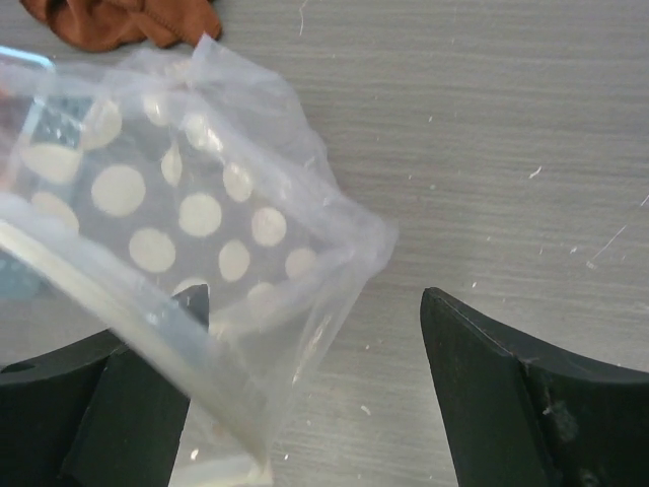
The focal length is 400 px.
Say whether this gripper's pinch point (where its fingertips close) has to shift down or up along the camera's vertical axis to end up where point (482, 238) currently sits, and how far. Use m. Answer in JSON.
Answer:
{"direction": "up", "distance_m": 0.026}

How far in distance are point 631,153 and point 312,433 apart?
357 millimetres

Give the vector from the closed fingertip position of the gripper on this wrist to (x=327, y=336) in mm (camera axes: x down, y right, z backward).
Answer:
(56, 9, -187)

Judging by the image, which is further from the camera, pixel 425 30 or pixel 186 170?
pixel 425 30

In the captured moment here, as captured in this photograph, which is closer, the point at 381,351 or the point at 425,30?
the point at 381,351

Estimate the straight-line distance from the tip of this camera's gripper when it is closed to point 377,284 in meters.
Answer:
0.199

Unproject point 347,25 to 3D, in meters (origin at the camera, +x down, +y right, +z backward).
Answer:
(-0.216, 0.027, -0.385)

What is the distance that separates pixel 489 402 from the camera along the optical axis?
0.091m

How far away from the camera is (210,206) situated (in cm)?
34.1

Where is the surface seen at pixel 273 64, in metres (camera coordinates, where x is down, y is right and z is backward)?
(-0.179, -0.045, -0.387)

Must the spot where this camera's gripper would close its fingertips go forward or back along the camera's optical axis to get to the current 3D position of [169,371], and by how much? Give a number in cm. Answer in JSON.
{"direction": "back", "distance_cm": 3.8}

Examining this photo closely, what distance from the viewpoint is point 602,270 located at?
32.2cm

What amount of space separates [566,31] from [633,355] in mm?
286

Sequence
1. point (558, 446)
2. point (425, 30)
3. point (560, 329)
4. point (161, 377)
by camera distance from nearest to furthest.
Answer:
point (558, 446) → point (161, 377) → point (560, 329) → point (425, 30)

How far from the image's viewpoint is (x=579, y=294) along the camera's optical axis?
0.321 meters

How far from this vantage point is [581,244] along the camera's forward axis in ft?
1.074

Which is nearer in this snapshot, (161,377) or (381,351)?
(161,377)

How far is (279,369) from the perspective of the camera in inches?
12.85

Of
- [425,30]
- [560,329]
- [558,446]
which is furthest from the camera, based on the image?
[425,30]

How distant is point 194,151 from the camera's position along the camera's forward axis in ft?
1.128

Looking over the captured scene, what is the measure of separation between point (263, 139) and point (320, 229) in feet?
0.324

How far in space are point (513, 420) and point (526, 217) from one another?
0.975ft

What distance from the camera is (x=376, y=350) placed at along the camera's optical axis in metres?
0.332

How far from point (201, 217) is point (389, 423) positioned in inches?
9.10

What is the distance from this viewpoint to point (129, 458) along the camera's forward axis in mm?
88

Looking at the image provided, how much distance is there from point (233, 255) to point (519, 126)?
0.274 meters

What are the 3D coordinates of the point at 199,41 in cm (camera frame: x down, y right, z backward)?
(-20.4, -11.8, -38.9)
